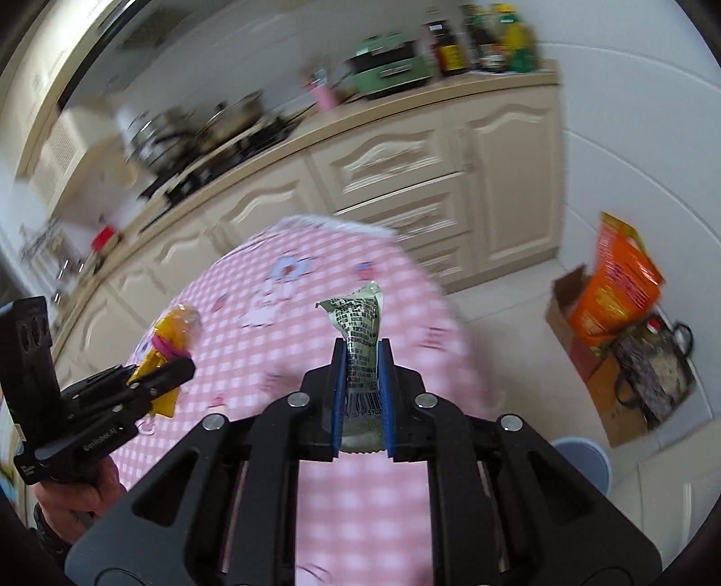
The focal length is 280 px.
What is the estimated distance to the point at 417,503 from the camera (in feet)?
0.42

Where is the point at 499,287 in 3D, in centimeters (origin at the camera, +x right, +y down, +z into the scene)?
(56.9, 4.1, 105.6)

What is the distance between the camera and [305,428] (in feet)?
0.23

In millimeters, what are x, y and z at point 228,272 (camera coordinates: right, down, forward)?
(-230, -10, 438)

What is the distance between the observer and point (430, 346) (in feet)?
0.69

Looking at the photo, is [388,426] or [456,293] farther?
[456,293]

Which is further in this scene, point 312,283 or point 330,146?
point 330,146

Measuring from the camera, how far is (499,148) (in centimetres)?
70.4

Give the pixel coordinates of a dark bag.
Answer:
[653, 365]

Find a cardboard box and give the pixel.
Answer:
[620,406]

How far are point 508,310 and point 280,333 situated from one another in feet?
3.13

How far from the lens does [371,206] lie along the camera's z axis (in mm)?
828

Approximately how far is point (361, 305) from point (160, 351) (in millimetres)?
143

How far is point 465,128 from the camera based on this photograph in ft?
2.19

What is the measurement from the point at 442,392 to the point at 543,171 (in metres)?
0.91

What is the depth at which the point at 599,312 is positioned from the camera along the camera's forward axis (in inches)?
23.33

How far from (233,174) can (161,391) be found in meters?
0.74

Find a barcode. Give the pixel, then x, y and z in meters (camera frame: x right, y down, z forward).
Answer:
(363,405), at (0.001, 0.051, 0.103)

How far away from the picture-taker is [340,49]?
90.0 centimetres

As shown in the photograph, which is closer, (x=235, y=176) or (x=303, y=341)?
(x=303, y=341)
